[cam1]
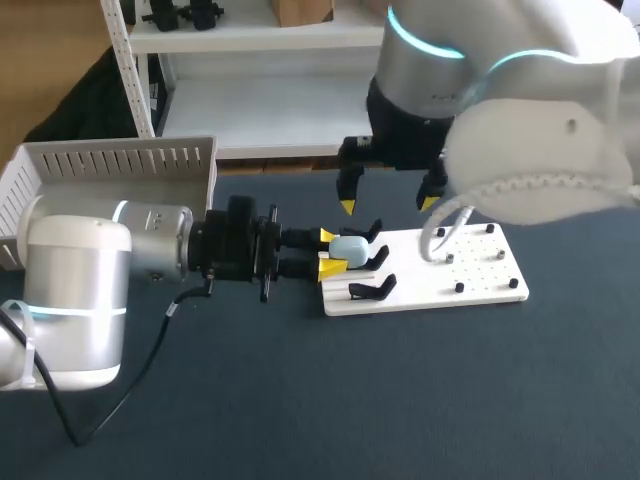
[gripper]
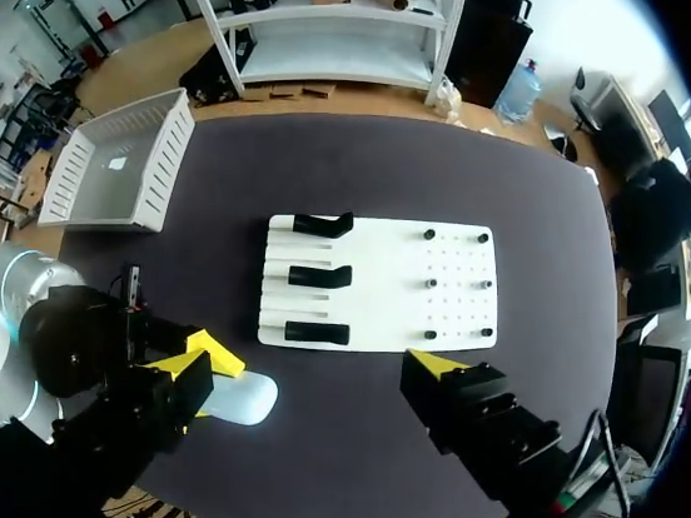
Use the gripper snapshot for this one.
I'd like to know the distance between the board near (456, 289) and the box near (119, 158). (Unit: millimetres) About 632 mm, straight-line.
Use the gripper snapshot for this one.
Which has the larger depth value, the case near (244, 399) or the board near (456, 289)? The board is farther.
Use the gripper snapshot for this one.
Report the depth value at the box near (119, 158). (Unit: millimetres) It's 356 mm away.
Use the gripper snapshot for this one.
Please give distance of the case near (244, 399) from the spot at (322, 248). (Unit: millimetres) roughly 206 mm
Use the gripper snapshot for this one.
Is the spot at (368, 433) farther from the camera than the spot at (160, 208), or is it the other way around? Looks like the spot at (160, 208).
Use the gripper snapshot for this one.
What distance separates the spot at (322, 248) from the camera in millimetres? Estimated at 313 mm.
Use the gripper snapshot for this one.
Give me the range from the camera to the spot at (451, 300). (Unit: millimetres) I'd estimate 303 mm.
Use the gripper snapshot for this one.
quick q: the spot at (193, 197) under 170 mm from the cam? no
